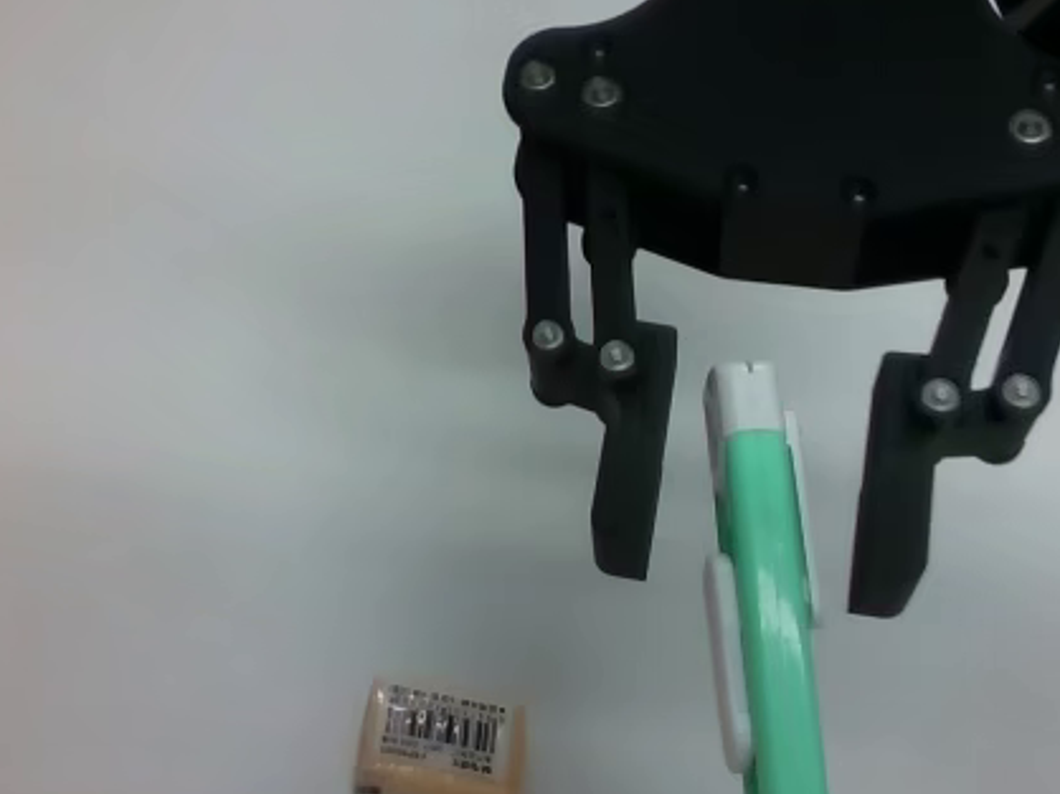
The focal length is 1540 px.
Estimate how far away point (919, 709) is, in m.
0.35
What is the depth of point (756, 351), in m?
0.42
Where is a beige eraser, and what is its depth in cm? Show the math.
Position in the image: (439, 749)
Edge pixels: (360, 734), (520, 763)
Size in the image = √((520 - 360)² + (763 - 734)²) = 163 px
Physical size ≈ 3.3 cm
Distance from the camera = focal length · physical size / size in the image = 1540 · 3.3 / 163 = 31.2 cm
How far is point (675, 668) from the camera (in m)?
0.35
